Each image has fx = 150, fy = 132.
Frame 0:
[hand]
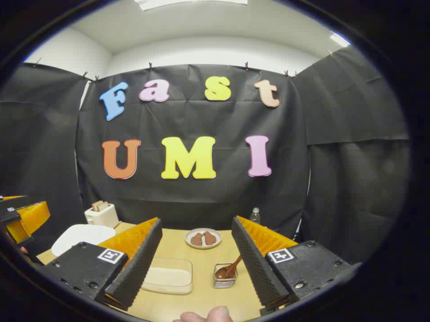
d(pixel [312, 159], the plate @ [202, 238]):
95.3 centimeters
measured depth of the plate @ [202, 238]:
67.9 centimeters
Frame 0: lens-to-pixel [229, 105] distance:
96.1 centimeters
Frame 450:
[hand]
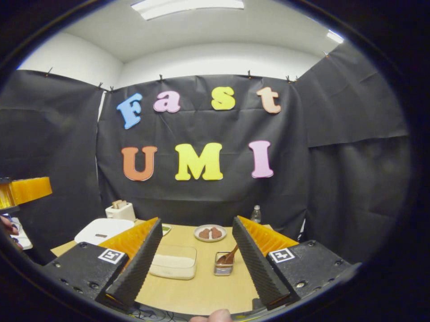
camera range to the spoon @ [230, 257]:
41.6 centimeters
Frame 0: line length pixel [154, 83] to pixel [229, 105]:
60.2 centimeters
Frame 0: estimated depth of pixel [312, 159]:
89.0 centimeters
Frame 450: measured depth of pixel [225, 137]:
107.3 centimeters
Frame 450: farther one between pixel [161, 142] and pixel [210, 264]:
pixel [161, 142]
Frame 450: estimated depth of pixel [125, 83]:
114.0 centimeters
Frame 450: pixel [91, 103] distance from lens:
81.7 centimeters
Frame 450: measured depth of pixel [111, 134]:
96.4 centimeters
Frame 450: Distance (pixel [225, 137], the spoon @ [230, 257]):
88.9 centimeters
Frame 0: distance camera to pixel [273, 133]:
95.5 centimeters
